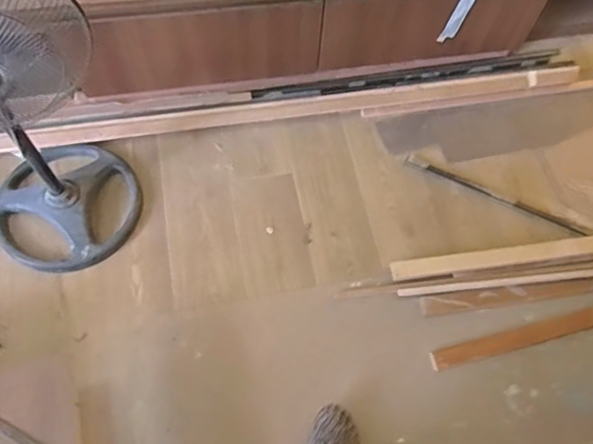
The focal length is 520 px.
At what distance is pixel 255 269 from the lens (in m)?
1.480

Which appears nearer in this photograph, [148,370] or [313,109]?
[148,370]

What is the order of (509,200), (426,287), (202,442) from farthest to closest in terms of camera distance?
(509,200) > (426,287) > (202,442)

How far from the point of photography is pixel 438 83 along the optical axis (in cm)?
173.1

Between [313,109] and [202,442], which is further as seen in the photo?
[313,109]

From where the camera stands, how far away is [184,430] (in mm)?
1318

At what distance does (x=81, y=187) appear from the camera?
1.536m

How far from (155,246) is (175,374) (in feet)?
1.201

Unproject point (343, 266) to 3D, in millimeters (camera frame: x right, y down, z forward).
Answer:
(140, 128, 1488)

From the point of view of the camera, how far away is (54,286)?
1.464 metres

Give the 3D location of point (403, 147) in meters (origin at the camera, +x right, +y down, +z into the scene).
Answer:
(0.346, -0.235, 1.653)

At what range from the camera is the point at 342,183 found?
1614mm

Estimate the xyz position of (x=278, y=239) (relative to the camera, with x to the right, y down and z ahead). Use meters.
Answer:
(-0.049, 0.054, 1.530)

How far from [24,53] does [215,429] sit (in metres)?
0.939

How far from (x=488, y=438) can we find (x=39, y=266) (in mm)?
1293

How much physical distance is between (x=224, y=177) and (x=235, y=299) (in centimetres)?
39.4

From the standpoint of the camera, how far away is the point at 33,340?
54.78 inches

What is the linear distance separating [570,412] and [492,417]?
21.0 centimetres

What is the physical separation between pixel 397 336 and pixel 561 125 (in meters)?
0.942

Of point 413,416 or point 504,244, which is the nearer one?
point 413,416

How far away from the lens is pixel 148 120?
5.435 ft

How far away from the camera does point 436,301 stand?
4.648 ft

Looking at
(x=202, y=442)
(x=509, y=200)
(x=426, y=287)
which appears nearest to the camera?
(x=202, y=442)
